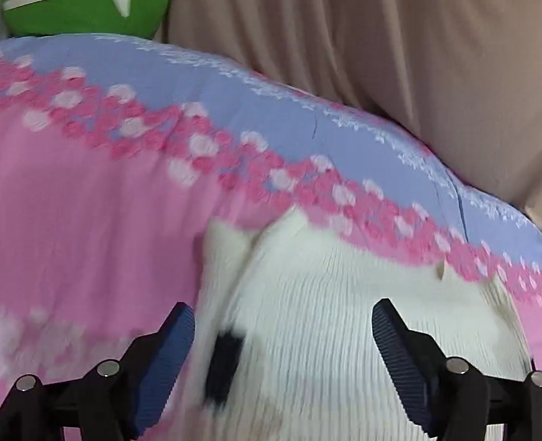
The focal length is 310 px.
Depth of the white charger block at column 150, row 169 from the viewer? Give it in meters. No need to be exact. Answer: not in the image
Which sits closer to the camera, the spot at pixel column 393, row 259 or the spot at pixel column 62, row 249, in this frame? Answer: spot at pixel column 62, row 249
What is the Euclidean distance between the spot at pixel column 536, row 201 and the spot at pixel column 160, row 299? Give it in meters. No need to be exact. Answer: 0.85
